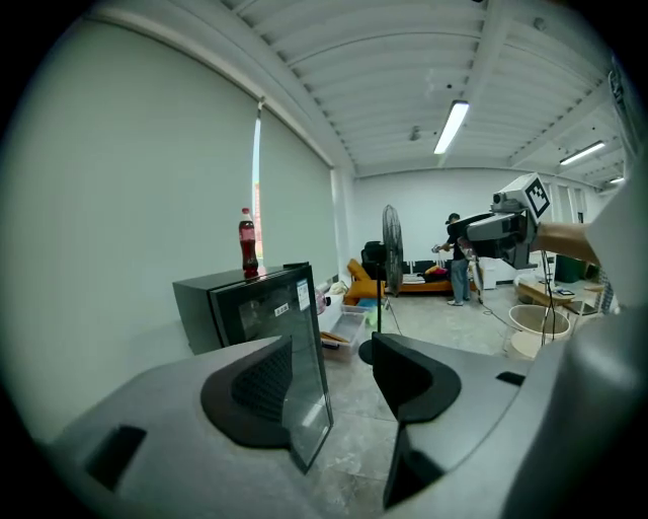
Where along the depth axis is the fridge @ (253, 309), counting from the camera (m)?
Seen from the camera, the fridge @ (253, 309) lies at a depth of 0.353 metres.
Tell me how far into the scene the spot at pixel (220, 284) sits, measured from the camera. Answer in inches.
The spot at pixel (220, 284) is at a depth of 13.2 inches.
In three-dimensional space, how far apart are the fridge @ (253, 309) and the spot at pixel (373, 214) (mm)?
In the real scene, the fridge @ (253, 309) and the spot at pixel (373, 214) are separated by 3347 millimetres, point to point.
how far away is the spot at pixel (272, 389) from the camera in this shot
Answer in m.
The spot at pixel (272, 389) lies at roughly 0.065 metres from the camera.
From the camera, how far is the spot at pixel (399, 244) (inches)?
The spot at pixel (399, 244) has a depth from the camera of 48.3 inches.
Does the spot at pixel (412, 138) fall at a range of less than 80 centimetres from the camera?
nope
